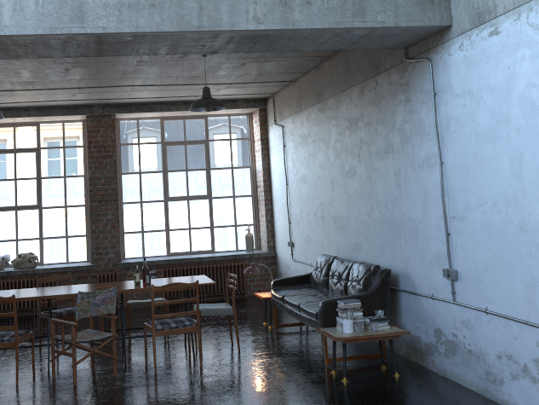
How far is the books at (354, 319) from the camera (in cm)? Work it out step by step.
Opposite edges: (336, 319), (365, 318)
True span ≈ 30.6 cm
Apparent span = √((365 − 336)² + (319 − 318)²) = 29 px
Focal length ≈ 760 px
Distance = focal length × true span ÷ apparent span = 760 × 30.6 ÷ 29 = 801.9 cm
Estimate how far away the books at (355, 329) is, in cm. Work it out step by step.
Opposite edges: (336, 328), (364, 328)
True span ≈ 30.4 cm
Apparent span = 364 − 336 = 28 px
Distance = focal length × true span ÷ apparent span = 760 × 30.4 ÷ 28 = 825.1 cm
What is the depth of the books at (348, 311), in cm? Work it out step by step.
Opposite edges: (336, 311), (362, 310)
True span ≈ 27.9 cm
Apparent span = √((362 − 336)² + (311 − 310)²) = 26 px
Distance = focal length × true span ÷ apparent span = 760 × 27.9 ÷ 26 = 815.5 cm
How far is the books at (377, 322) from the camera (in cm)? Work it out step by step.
Opposite edges: (364, 321), (389, 321)
True span ≈ 26.6 cm
Apparent span = 389 − 364 = 25 px
Distance = focal length × true span ÷ apparent span = 760 × 26.6 ÷ 25 = 808.6 cm
